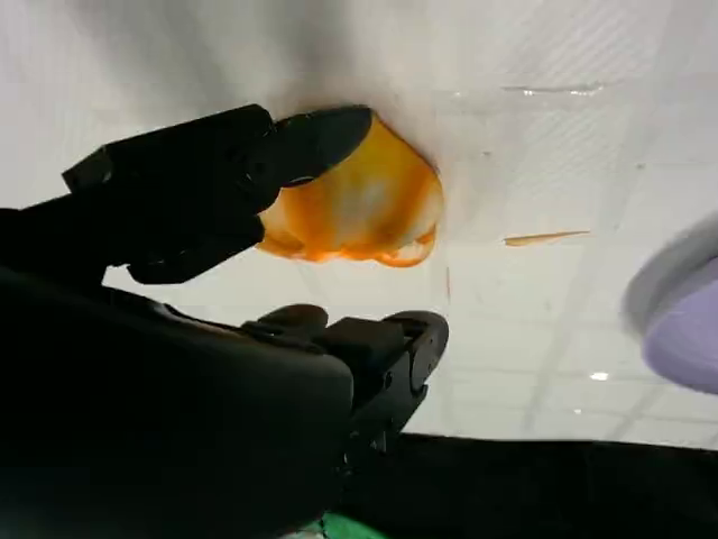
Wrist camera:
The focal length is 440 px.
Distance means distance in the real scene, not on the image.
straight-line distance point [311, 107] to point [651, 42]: 0.130 m.
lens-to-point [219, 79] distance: 0.191 m.
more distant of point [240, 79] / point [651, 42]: Point [240, 79].
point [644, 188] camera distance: 0.202 m.
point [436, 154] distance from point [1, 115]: 0.227 m.
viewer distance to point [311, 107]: 0.194 m.
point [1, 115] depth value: 0.229 m.
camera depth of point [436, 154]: 0.205 m.
